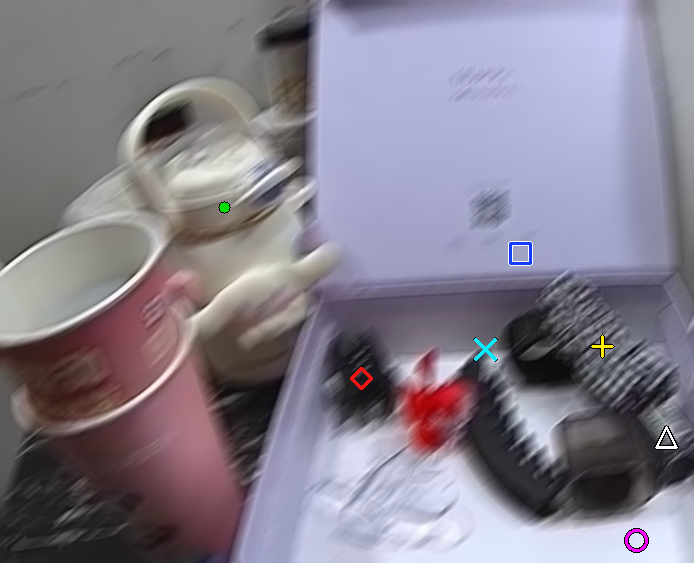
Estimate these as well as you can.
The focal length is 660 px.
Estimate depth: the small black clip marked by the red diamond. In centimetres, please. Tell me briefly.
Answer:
38.6 cm, roughly.
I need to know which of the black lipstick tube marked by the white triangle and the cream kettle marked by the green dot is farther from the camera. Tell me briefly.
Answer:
the cream kettle
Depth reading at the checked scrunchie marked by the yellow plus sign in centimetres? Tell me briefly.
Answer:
Roughly 32.6 cm from the viewpoint.
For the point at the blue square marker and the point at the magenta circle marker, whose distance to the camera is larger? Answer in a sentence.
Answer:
The farther one is the point at the blue square marker.
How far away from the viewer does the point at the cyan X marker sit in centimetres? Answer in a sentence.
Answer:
It's about 41.2 cm away.
